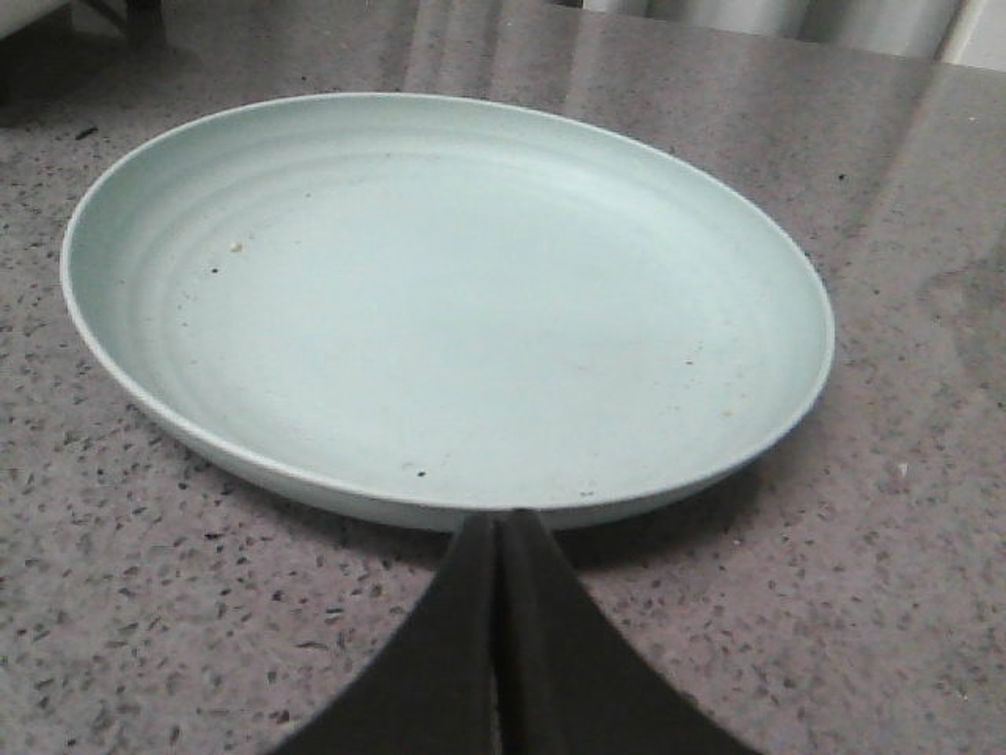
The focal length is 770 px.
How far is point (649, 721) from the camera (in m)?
0.065
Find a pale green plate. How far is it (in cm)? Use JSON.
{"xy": [442, 283], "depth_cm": 23.8}
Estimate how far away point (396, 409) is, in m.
0.192
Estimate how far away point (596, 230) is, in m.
0.274
